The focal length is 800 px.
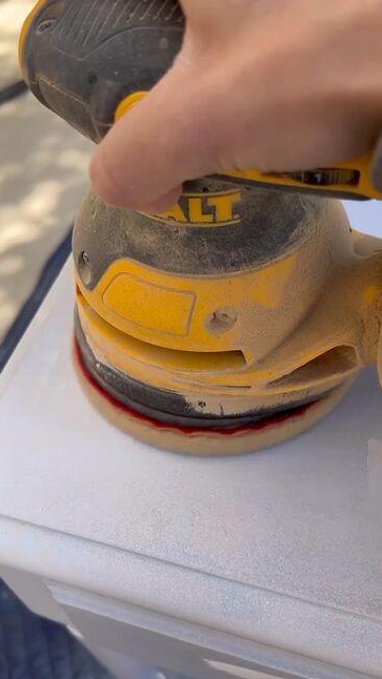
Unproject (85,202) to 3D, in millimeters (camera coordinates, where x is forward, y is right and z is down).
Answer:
(427, -56, -73)

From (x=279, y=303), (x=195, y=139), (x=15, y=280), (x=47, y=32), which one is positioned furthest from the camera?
(x=15, y=280)

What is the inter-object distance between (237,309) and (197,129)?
128mm

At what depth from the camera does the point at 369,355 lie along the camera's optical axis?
40 cm

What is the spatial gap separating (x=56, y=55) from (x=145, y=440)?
0.22 m

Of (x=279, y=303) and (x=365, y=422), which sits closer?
(x=279, y=303)

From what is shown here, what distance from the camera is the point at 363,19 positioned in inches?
9.6

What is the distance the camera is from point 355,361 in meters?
0.41

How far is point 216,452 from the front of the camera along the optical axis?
1.46 ft

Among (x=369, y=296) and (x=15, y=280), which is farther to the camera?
(x=15, y=280)

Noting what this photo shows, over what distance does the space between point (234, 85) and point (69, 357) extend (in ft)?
0.91

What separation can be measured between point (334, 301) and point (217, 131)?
155mm

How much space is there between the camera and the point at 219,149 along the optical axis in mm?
268

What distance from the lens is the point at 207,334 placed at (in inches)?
15.1

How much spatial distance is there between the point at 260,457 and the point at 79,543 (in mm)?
110

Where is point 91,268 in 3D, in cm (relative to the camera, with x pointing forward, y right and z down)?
(40, -5, -4)

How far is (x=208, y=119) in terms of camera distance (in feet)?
0.85

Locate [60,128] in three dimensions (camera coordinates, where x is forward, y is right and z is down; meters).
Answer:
(1.03, -0.17, -0.27)

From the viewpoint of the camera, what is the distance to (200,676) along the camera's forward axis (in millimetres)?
553

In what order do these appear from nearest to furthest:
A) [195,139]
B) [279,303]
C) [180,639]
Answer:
1. [195,139]
2. [279,303]
3. [180,639]

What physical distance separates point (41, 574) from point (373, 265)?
0.24 metres

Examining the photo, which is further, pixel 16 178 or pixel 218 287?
pixel 16 178

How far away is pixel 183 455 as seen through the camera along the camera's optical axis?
453mm
